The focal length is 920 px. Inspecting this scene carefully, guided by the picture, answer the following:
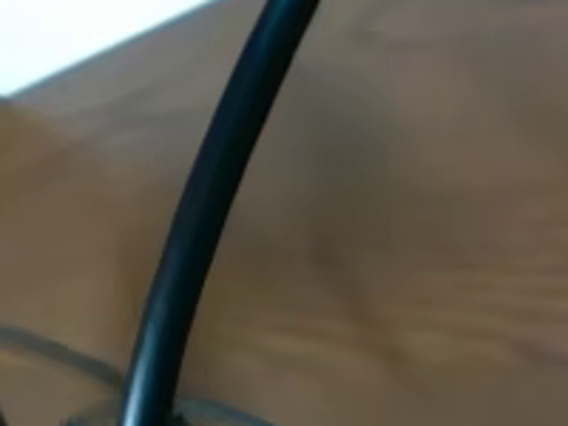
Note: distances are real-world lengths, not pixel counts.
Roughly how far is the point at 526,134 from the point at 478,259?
0.076m

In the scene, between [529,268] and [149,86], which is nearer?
[529,268]

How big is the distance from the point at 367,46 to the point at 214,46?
190 mm

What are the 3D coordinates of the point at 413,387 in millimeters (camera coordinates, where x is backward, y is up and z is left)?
(-523, -93, -66)

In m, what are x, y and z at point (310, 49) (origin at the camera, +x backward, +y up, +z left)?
(-0.714, 0.125, -0.018)

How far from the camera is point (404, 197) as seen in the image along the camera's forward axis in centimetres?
58.6

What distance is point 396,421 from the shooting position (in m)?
0.520

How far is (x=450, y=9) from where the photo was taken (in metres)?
0.629

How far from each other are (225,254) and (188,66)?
0.741 ft

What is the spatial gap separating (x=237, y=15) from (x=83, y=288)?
276 millimetres

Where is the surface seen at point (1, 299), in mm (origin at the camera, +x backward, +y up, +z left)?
(-903, -88, 286)

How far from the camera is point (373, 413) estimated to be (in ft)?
1.748

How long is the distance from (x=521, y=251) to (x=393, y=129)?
13.7 cm

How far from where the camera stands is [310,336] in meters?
0.589

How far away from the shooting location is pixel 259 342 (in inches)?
24.40

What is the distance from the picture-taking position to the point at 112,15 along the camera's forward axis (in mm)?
918

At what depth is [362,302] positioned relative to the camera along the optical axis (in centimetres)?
57.4

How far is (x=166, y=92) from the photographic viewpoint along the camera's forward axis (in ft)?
2.760

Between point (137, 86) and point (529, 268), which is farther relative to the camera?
point (137, 86)

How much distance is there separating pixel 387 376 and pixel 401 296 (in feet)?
0.153
